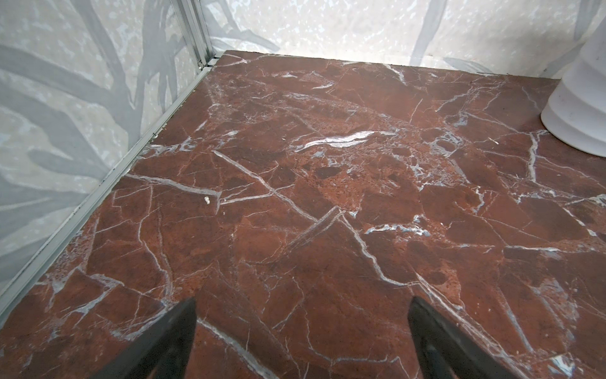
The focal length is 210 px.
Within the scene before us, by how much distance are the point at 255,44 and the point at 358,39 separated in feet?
0.61

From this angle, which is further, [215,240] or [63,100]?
[63,100]

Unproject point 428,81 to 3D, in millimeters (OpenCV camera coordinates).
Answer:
(191, -154, 323)

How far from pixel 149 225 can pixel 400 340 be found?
21.6 cm

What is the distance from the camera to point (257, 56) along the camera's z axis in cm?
36.7

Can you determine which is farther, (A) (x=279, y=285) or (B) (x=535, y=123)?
(B) (x=535, y=123)

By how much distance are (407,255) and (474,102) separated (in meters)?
0.25

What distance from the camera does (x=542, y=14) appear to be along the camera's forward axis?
0.984 feet

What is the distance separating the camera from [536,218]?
0.19 m

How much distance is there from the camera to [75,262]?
171mm

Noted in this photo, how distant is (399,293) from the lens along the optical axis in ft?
0.52

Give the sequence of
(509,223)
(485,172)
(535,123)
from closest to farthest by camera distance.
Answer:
(509,223), (485,172), (535,123)

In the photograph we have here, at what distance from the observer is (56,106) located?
0.22 metres

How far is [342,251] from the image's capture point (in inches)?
6.94

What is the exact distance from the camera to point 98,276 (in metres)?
0.17

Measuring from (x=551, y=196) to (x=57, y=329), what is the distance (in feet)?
1.39

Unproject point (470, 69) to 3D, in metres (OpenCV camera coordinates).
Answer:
(0.286, -0.190, 0.363)

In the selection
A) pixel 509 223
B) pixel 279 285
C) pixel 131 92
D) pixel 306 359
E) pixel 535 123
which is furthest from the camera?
pixel 131 92

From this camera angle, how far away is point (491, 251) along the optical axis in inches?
6.93

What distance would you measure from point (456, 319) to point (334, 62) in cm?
35.5

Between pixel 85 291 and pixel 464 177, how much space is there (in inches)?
13.54

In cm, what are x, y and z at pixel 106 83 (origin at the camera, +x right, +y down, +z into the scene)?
(-24.9, -12.6, 26.8)

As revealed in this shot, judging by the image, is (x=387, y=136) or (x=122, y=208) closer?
(x=122, y=208)
